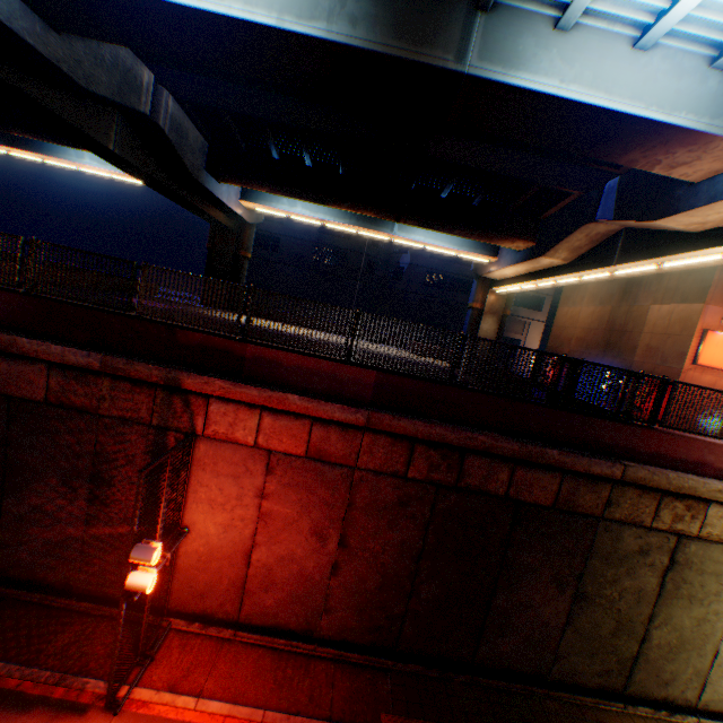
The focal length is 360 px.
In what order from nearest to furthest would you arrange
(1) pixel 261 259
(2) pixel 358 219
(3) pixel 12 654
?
(3) pixel 12 654, (2) pixel 358 219, (1) pixel 261 259

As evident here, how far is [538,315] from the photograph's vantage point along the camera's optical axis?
40.7m

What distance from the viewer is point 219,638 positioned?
8797 millimetres

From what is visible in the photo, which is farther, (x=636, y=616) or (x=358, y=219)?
(x=358, y=219)

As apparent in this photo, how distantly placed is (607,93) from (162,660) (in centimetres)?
1590

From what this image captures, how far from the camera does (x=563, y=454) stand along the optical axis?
829 cm

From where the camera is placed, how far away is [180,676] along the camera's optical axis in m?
7.79

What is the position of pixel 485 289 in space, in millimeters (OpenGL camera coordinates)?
(10073, 5842, -29438)

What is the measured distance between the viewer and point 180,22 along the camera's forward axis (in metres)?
8.20

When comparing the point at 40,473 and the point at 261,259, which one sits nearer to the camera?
the point at 40,473

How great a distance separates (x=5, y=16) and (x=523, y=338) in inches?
1682

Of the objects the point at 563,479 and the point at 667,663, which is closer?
the point at 563,479

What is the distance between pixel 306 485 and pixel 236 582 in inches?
122

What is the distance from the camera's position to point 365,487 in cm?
858

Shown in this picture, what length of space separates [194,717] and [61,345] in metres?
8.11

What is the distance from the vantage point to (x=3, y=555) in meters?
8.77

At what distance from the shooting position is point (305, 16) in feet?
25.2

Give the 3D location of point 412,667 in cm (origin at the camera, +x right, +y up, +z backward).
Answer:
(129, -767, -908)

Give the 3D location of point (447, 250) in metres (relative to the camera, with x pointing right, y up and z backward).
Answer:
(5.99, 7.71, -25.06)

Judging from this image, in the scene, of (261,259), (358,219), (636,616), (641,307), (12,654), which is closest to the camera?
(12,654)

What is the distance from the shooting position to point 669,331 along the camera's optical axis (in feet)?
57.5

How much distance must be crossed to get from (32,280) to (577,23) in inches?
520

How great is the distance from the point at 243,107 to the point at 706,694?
79.9 feet
